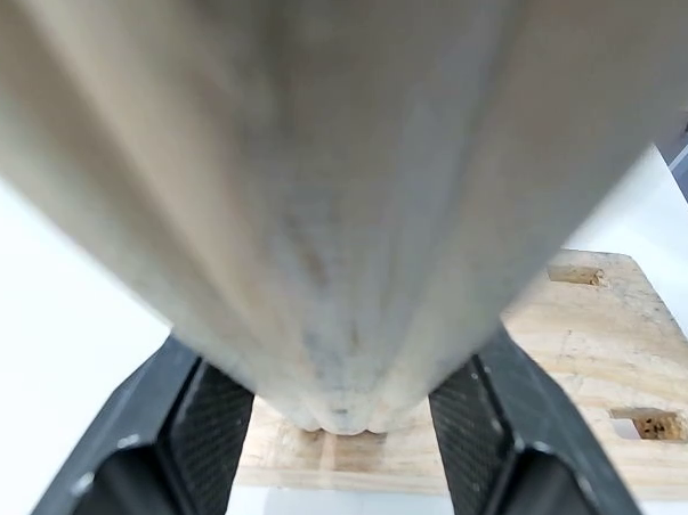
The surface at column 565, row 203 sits 3.8 centimeters from the camera.
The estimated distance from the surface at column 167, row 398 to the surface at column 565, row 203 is 6.4 centimeters.
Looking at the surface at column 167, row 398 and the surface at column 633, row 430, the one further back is the surface at column 633, row 430.
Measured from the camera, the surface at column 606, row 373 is 12.0 centimeters away.
